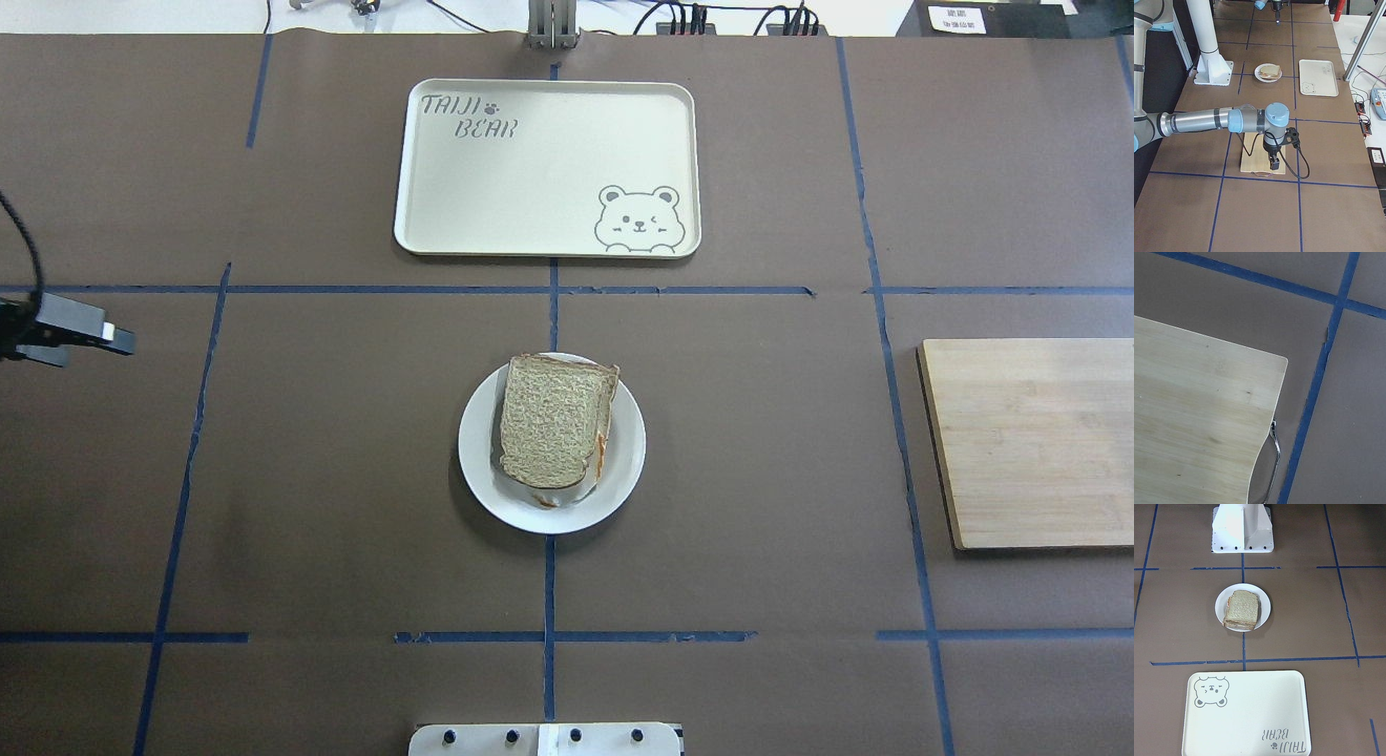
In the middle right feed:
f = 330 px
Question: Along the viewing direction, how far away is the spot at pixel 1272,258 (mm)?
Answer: around 345 mm

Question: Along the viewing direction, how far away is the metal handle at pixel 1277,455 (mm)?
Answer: around 353 mm

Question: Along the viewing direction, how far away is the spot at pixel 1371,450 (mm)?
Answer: around 356 mm

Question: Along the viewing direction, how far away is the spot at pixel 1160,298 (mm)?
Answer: around 345 mm

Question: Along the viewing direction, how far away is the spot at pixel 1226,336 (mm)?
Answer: around 347 mm

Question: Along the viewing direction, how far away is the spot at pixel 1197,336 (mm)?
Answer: around 337 mm

